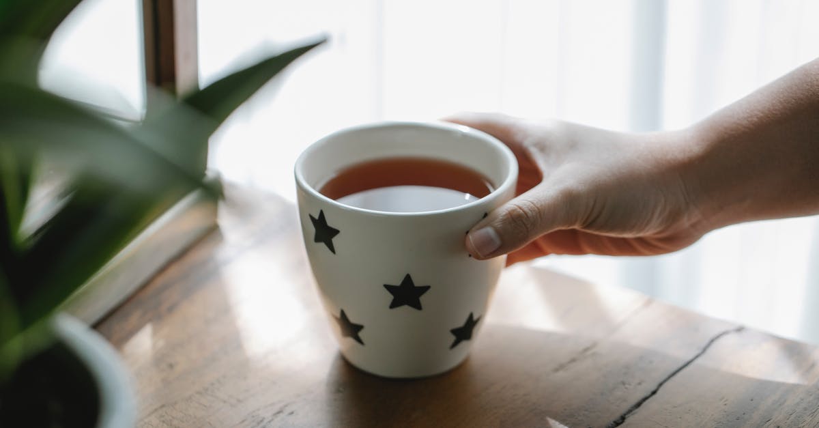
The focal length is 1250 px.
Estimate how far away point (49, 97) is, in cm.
31.3
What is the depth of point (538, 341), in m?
0.540
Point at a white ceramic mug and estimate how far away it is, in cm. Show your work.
Location: (400, 250)
Opposite edges: (398, 122), (403, 375)
Span in pixels = √((403 − 398)² + (375 − 122)²) = 253 px
True span ≈ 9.8 cm
Distance = focal length × true span ÷ span in pixels = 1250 × 9.8 ÷ 253 = 48.4 cm
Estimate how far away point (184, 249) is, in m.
0.591
